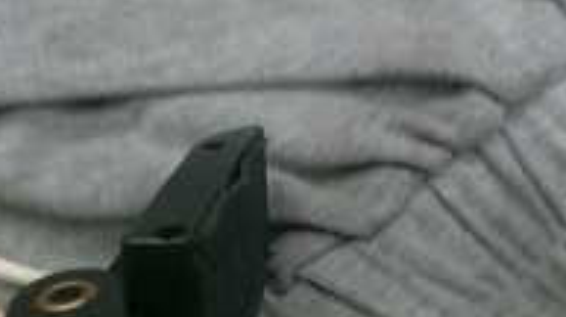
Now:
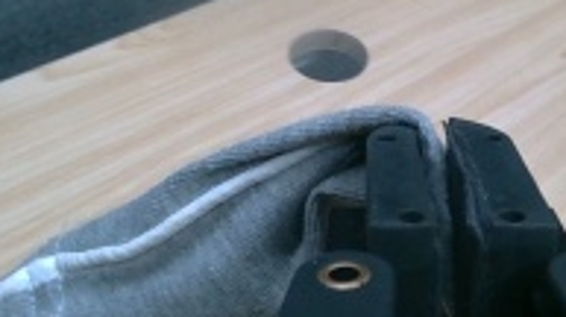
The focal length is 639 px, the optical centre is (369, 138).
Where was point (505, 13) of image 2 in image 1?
out of view
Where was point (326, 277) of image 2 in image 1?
on the gripper
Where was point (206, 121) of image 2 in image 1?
out of view
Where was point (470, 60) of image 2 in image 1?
out of view
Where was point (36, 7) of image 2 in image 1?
out of view
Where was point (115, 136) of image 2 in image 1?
out of view
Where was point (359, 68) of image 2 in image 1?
out of view
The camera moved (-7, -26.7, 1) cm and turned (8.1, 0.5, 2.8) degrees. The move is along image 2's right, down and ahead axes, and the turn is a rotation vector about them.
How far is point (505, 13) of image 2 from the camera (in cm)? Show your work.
Match in image 1: out of view, so can't triangulate
Estimated depth ≈ 45.1 cm
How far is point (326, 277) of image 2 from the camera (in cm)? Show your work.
Match in image 1: it moves with the camera, so can't triangulate
Estimated depth ≈ 7.1 cm
